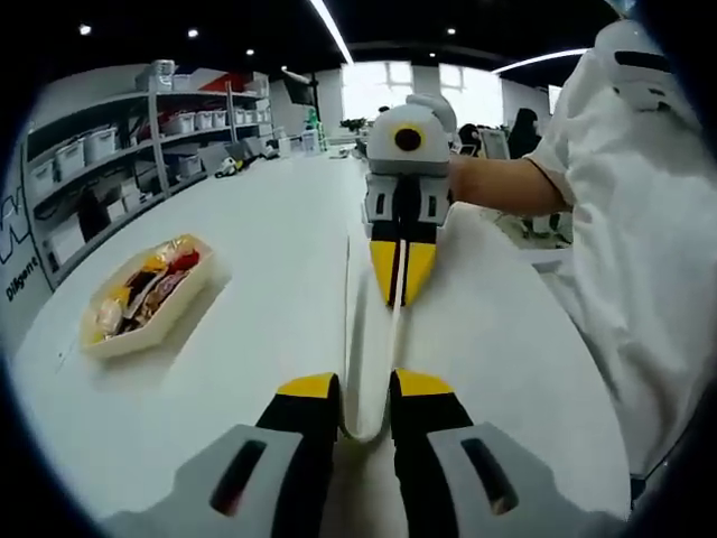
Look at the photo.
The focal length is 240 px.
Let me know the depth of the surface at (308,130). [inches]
40.5
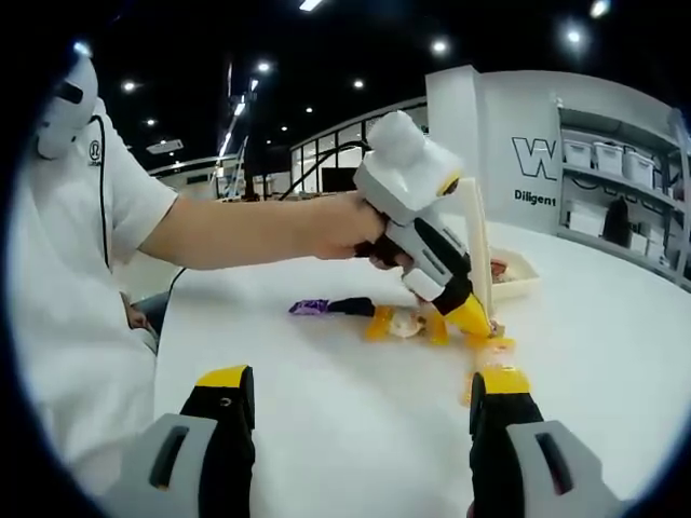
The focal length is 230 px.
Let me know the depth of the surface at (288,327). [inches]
8.5
